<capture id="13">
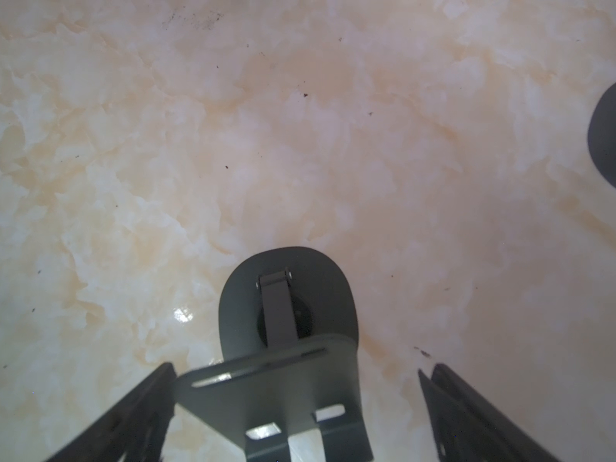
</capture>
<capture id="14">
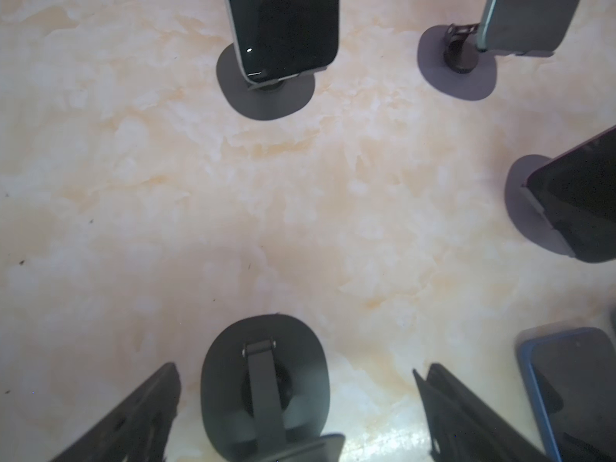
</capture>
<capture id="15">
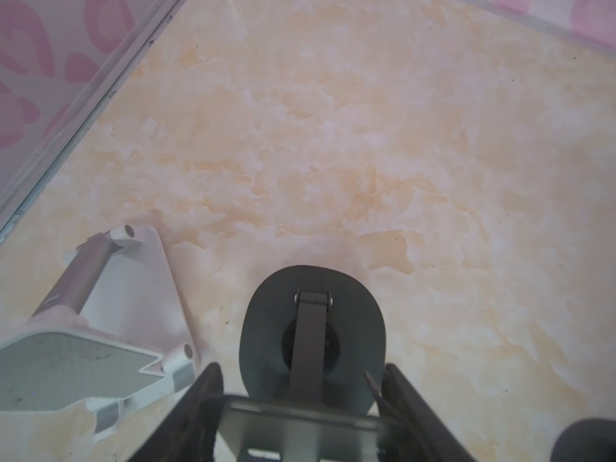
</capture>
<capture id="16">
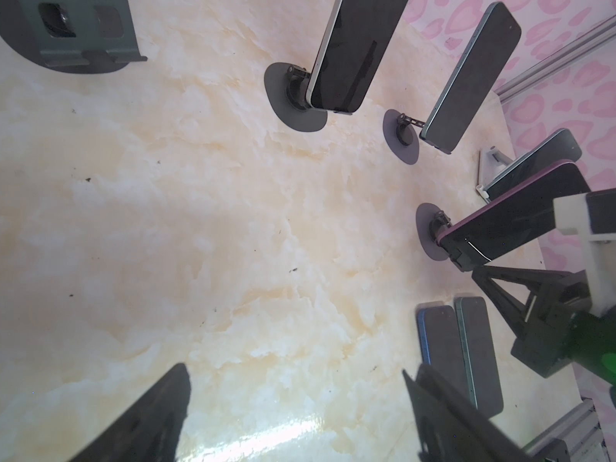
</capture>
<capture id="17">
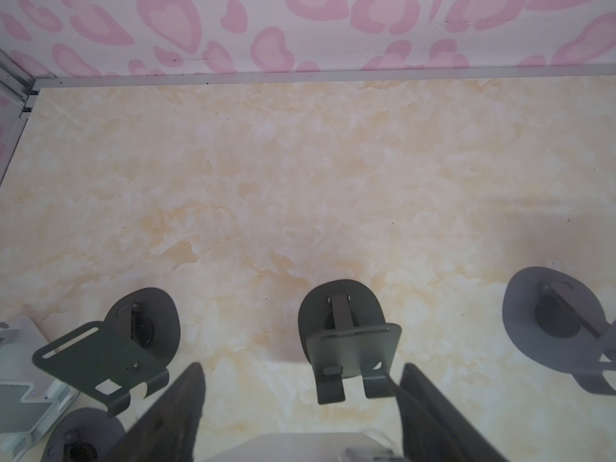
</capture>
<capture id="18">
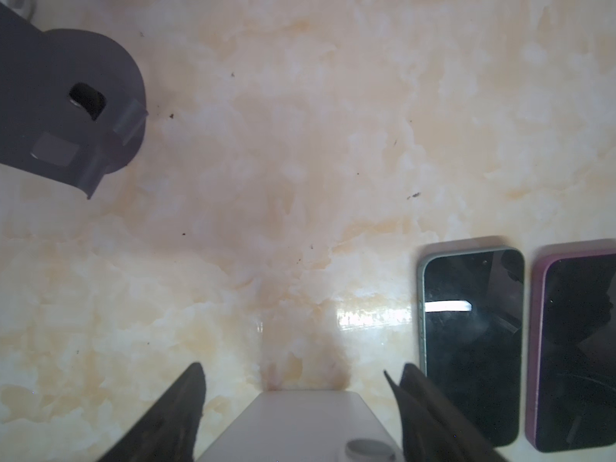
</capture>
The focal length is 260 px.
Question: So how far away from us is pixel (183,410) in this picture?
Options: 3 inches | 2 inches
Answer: 3 inches

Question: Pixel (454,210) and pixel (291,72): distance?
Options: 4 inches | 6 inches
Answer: 6 inches

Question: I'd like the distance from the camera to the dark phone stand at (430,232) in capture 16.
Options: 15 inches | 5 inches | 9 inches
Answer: 15 inches

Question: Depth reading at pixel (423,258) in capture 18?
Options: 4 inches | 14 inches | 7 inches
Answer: 7 inches

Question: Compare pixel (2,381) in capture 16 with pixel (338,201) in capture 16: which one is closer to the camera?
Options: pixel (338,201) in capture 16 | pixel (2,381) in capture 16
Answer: pixel (2,381) in capture 16

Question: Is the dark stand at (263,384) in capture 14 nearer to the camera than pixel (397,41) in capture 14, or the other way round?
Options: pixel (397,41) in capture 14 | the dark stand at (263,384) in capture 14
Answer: the dark stand at (263,384) in capture 14

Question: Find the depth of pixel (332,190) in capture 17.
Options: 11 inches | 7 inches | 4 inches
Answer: 11 inches

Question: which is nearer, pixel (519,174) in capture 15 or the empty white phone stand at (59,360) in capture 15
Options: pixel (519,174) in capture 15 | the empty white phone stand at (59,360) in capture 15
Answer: the empty white phone stand at (59,360) in capture 15

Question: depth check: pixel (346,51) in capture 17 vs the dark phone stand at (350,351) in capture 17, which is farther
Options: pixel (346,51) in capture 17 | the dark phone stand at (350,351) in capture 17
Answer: pixel (346,51) in capture 17

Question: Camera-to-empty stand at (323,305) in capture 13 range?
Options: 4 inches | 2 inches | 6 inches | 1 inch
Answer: 6 inches

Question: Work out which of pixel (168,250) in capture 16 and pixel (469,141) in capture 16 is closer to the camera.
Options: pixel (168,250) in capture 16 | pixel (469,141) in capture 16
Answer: pixel (168,250) in capture 16

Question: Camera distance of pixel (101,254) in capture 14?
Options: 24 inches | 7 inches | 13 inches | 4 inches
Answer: 7 inches

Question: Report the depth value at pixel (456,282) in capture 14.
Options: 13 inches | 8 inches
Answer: 8 inches

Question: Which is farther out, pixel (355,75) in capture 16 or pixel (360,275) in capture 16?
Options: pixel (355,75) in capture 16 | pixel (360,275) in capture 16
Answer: pixel (360,275) in capture 16

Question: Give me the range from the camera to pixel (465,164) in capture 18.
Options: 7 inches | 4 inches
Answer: 7 inches

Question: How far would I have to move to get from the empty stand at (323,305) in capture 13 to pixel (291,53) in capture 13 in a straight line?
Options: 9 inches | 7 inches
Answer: 7 inches

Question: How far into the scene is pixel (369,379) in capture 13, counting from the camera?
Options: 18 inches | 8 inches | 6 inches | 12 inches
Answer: 6 inches

